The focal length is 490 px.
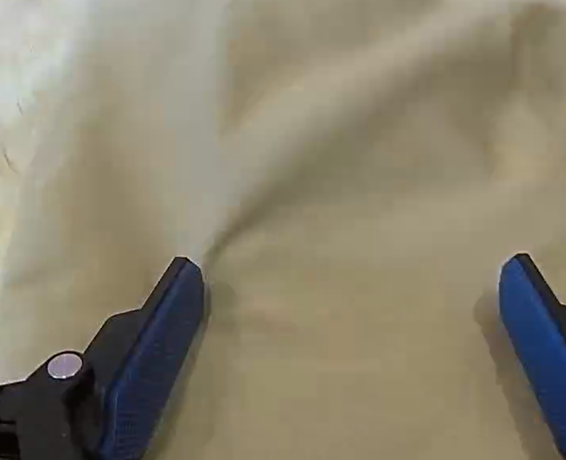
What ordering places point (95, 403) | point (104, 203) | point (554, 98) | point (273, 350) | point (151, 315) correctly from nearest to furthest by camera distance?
point (95, 403), point (151, 315), point (273, 350), point (104, 203), point (554, 98)

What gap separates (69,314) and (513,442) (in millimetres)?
114

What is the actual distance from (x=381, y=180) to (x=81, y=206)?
0.093m

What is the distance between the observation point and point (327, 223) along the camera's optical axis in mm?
140

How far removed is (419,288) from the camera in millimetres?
128

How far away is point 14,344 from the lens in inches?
4.48

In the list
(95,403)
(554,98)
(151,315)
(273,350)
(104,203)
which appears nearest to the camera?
(95,403)

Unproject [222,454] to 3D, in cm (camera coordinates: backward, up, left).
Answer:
(-10.0, -4.9, 1.4)

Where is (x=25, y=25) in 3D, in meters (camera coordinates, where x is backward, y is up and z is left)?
(-0.225, 0.102, 0.144)

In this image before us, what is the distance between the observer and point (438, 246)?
0.445ft

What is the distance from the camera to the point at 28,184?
0.490ft

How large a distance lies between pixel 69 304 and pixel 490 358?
11.0cm

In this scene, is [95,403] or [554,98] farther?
[554,98]

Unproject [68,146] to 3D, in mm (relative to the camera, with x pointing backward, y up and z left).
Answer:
(-160, 26, 76)

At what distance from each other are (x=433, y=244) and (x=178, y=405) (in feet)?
0.267

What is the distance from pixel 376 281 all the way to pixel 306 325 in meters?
0.023

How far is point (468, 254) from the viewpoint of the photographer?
134 mm

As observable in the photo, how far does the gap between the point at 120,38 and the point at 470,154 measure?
154 mm

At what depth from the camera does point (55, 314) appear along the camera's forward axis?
0.398 feet

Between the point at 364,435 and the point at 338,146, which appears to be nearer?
the point at 364,435

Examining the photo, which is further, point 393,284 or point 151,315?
point 393,284

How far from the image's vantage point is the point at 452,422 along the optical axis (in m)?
0.105

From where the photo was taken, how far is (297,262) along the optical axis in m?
0.132
